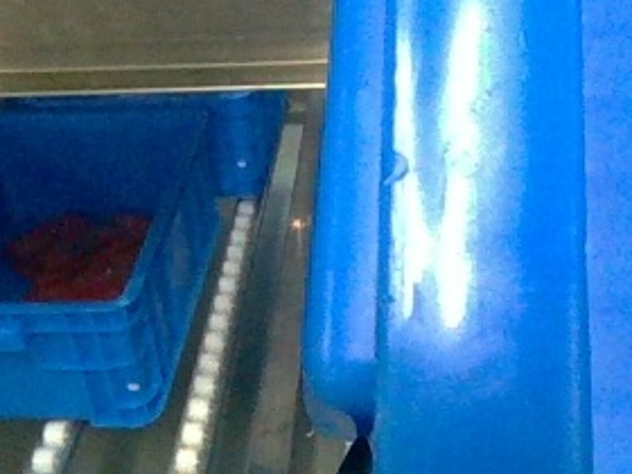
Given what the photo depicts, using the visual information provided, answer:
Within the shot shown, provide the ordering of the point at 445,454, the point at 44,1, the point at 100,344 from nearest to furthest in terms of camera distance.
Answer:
1. the point at 445,454
2. the point at 44,1
3. the point at 100,344

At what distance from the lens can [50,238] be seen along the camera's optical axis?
1.266 meters

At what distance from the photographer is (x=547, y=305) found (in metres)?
0.067

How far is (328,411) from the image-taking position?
86mm

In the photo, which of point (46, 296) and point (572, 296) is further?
point (46, 296)

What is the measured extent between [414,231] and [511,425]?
0.054ft

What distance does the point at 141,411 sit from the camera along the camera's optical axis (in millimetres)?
985

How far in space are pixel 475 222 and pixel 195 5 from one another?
0.493 m

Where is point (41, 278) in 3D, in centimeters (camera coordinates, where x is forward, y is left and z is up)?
(119.7, 35.7, -5.4)

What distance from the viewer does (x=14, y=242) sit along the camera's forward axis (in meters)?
1.267

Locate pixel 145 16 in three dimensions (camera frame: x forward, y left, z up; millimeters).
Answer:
(542, 100, 130)

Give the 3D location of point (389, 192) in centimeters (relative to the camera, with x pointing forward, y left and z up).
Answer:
(7.2, -0.6, 0.4)

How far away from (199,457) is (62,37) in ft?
1.774

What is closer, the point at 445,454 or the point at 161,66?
the point at 445,454

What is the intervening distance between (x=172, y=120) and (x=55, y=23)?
691 mm

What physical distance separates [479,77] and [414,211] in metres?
0.013

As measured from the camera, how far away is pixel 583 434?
65 millimetres

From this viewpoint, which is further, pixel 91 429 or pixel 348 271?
pixel 91 429

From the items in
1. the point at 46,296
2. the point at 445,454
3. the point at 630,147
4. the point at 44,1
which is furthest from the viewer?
the point at 46,296

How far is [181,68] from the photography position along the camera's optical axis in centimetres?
55.3

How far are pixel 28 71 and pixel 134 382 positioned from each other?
47.9cm

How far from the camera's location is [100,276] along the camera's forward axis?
1187 millimetres

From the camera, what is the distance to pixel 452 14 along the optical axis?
0.075 metres
